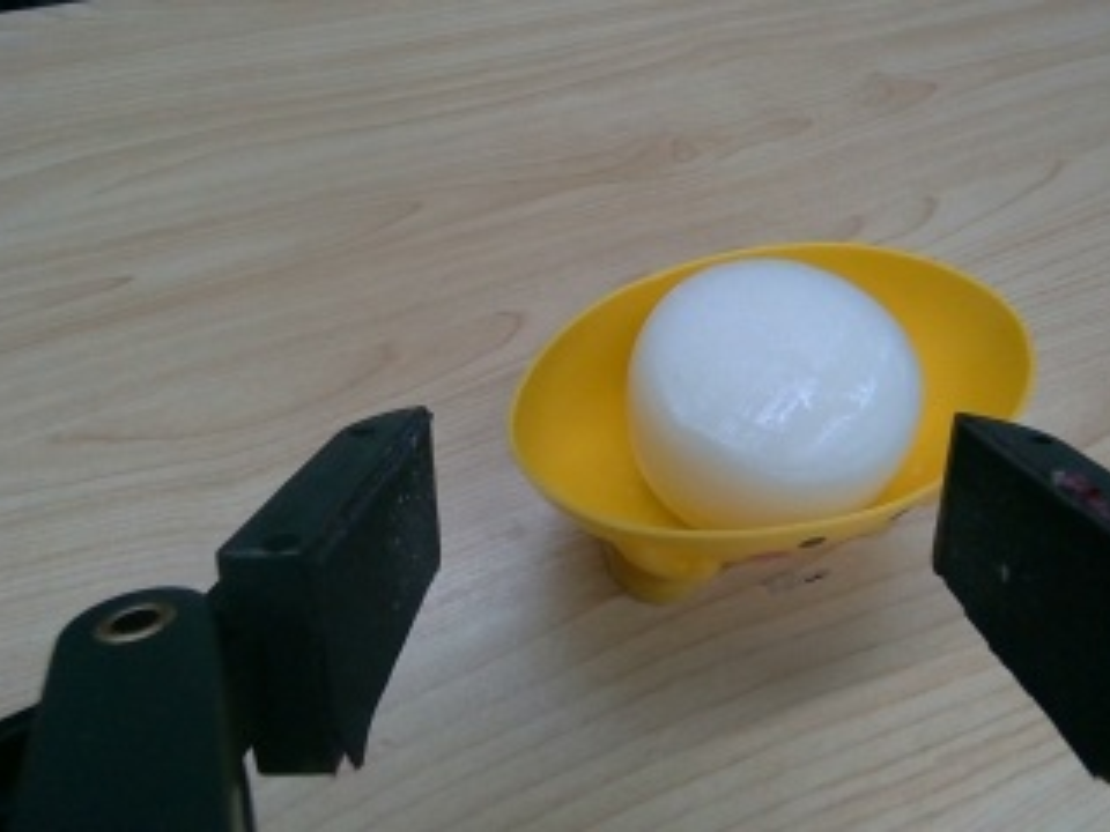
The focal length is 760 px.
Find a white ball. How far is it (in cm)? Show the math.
Pixel: (775, 369)
Opposite edges: (629, 393), (920, 393)
Size in pixels = 920 - 629 = 291 px
Actual size ~ 6.3 cm
Distance from the camera = focal length * actual size / size in pixels = 760 * 6.3 / 291 = 16.5 cm
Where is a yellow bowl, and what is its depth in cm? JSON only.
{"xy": [962, 324], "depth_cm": 19.3}
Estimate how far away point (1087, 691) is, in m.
0.075
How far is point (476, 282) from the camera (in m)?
0.255
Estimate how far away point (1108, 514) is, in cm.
7.4
